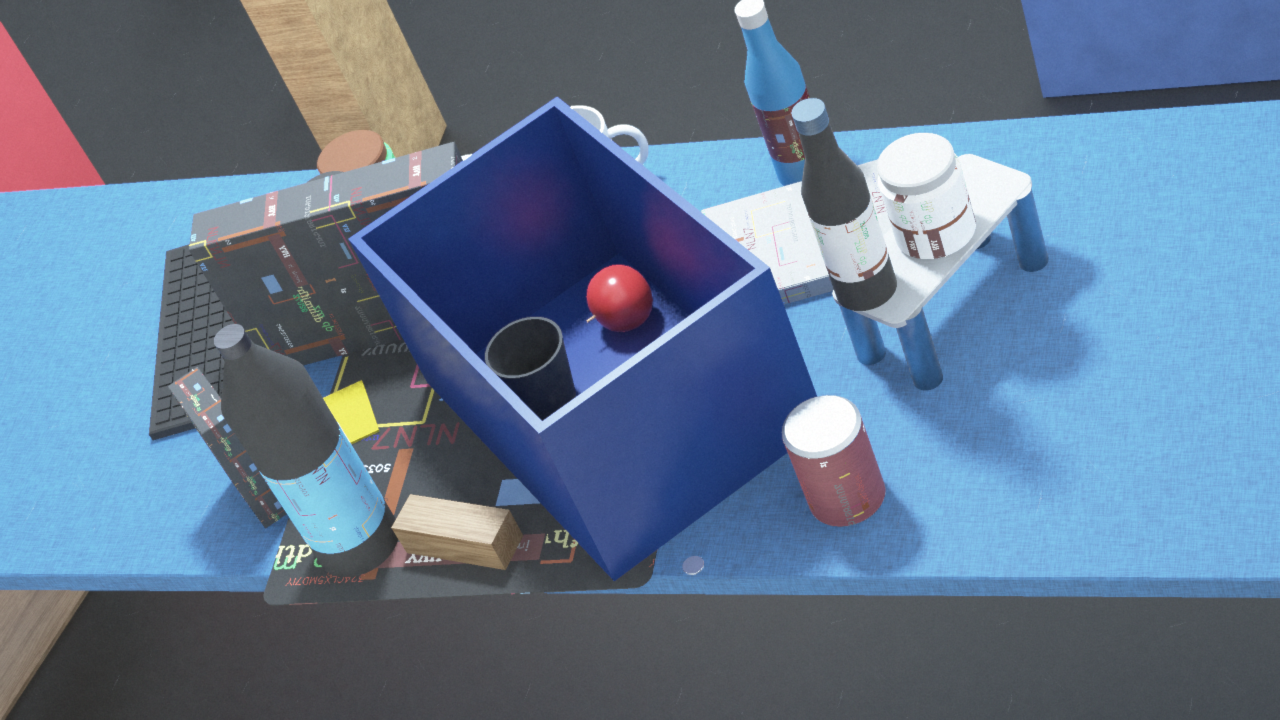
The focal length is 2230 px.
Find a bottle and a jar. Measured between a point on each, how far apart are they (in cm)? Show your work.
Bottle: at (842, 214), depth ≈ 201.9 cm
Jar: at (925, 196), depth ≈ 206.5 cm
Gap across the image ≈ 8.4 cm
Depth gap = 206.5 − 201.9 = 4.6 cm
Straight-line distance = √(gap across the image² + depth gap²) = √(8.4² + 4.6²) = 9.6 cm
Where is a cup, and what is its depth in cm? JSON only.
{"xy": [533, 364], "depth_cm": 230.0}
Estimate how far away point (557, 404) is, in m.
2.262
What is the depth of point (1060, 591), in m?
1.975
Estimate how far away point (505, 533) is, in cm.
215.3
